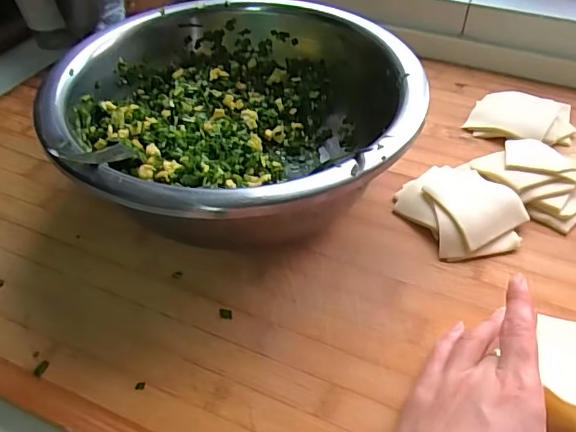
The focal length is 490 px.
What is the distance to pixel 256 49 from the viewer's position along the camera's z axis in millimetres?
467

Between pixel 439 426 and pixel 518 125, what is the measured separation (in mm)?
312

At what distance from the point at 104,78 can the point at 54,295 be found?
175mm

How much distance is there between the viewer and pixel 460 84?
528 mm

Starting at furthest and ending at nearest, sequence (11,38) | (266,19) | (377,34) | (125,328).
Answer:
(11,38)
(266,19)
(377,34)
(125,328)

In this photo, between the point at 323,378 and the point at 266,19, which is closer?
the point at 323,378

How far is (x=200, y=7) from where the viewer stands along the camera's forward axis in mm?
445

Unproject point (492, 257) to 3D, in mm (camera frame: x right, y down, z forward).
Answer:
(148, 30, 353)

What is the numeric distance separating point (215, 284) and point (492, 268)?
0.194 metres

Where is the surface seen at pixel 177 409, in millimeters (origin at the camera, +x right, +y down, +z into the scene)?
(-63, 110, 284)

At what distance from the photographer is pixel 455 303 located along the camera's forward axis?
32.5 centimetres

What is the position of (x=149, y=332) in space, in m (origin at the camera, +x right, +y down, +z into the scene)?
(-0.089, 0.075, 0.321)

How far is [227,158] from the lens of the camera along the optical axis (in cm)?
37.2

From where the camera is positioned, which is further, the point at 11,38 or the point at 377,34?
the point at 11,38

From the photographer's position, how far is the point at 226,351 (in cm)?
31.0

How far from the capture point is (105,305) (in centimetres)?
33.5

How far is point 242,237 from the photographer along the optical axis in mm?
362

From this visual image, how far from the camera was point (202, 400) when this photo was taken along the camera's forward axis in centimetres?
28.8

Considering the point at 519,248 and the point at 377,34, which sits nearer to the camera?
the point at 519,248

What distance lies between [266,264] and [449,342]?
5.27 inches

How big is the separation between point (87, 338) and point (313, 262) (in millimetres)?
157

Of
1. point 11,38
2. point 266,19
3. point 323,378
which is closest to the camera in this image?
point 323,378

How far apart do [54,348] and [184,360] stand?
0.083 metres
